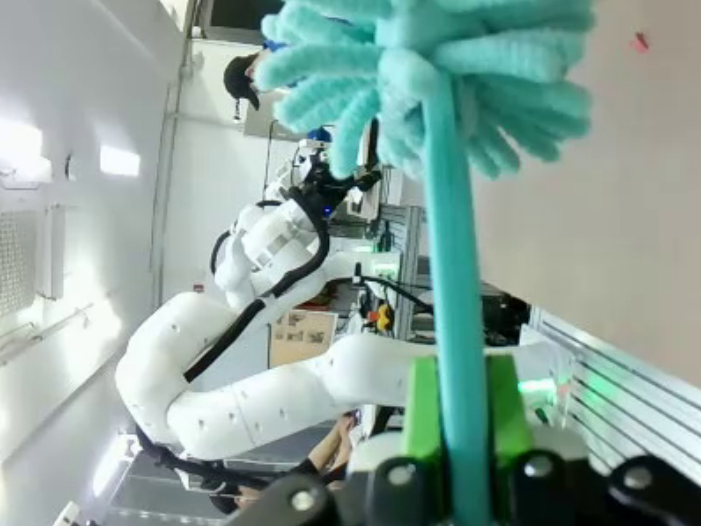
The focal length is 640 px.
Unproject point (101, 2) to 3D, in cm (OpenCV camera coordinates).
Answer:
(-163.1, -161.2, 359.4)

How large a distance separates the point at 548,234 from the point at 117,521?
167.00 inches

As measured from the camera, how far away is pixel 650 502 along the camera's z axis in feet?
0.313

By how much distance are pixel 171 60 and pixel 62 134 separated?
2459 mm

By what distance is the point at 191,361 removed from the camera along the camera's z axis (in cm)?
110.5

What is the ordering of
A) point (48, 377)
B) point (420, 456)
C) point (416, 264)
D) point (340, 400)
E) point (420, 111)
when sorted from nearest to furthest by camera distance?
point (420, 456)
point (420, 111)
point (340, 400)
point (416, 264)
point (48, 377)

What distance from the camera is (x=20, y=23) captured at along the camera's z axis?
2.625 metres

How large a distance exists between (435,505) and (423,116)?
3.13 inches

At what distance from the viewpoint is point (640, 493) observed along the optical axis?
98 mm

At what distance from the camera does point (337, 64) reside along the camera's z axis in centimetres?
14.3

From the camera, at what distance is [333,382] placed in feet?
3.089

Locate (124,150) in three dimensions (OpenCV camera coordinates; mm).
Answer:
(-1759, -838, 4629)

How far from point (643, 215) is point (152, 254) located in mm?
5450

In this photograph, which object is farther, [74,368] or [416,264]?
[74,368]

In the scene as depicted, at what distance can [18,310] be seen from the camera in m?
3.013

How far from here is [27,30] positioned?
2.717 m

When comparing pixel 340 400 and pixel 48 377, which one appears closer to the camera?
pixel 340 400

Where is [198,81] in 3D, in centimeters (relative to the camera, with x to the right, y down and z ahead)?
(-140.7, -161.1, 547.0)

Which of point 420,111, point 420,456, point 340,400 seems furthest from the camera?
point 340,400

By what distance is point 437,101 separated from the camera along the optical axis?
0.130 meters

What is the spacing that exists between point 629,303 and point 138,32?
4.719m

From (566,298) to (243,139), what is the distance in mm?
5131
